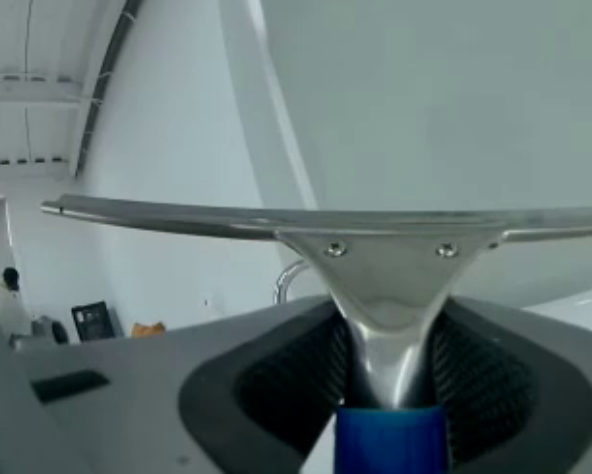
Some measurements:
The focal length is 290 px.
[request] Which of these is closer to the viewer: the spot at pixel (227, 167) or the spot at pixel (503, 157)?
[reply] The spot at pixel (503, 157)
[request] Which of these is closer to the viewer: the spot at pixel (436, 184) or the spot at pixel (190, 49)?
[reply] The spot at pixel (436, 184)
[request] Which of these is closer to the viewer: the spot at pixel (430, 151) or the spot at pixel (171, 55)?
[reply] The spot at pixel (430, 151)
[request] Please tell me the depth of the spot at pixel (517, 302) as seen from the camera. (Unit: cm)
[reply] 59 cm
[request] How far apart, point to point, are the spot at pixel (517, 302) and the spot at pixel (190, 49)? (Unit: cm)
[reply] 144 cm
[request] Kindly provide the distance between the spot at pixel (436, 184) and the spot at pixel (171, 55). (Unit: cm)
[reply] 131 cm
